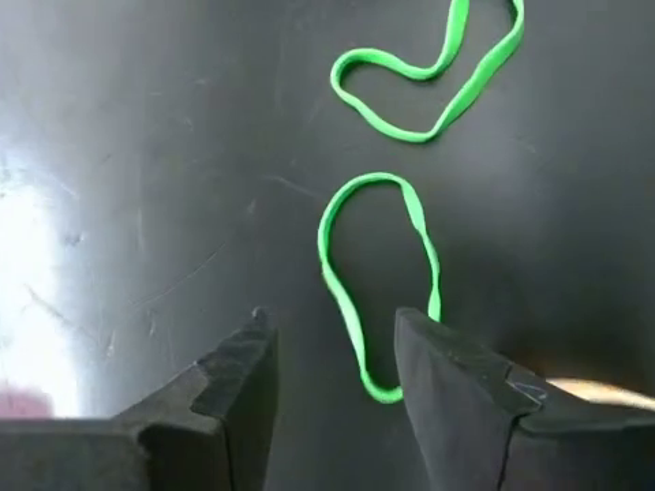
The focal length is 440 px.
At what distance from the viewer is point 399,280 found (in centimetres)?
14.7

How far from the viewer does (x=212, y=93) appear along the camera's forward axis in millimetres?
164

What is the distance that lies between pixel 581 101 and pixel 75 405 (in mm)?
221

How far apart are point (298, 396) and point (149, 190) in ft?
0.322

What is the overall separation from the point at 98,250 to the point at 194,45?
3.59 inches

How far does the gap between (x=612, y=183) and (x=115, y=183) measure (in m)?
0.175

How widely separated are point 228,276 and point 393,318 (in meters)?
0.062

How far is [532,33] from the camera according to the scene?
0.136 m

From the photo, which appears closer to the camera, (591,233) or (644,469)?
(644,469)

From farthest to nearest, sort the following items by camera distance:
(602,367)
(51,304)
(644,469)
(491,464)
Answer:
(51,304) → (602,367) → (491,464) → (644,469)

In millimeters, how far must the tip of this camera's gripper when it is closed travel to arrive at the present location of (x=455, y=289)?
51

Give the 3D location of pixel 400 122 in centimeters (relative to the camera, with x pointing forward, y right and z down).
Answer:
(14.6, 2.3, -4.0)

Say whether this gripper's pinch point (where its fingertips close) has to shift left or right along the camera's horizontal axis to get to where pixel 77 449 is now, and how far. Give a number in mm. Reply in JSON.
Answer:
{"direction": "left", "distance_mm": 22}

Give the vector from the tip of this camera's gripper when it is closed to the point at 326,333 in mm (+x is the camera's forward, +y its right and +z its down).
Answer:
(45, -3, 11)

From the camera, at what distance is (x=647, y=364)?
0.429ft

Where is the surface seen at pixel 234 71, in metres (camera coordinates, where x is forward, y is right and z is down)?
(0.161, -0.035, -0.064)

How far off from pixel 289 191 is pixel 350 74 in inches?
1.75

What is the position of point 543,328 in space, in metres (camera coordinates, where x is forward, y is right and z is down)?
(0.137, 0.065, 0.025)

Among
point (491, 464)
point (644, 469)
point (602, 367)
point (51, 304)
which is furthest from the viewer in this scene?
point (51, 304)

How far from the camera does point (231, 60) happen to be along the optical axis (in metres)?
0.162

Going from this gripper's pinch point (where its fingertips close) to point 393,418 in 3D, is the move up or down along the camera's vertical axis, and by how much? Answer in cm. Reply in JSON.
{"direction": "down", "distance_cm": 3.8}

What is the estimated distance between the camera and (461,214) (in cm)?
14.2

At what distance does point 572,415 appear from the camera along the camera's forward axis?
6.0 cm

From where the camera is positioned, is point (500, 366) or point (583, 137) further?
point (583, 137)

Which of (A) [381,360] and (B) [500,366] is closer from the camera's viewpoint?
(B) [500,366]

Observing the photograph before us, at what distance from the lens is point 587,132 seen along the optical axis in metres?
0.134

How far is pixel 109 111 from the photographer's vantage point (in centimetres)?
17.6
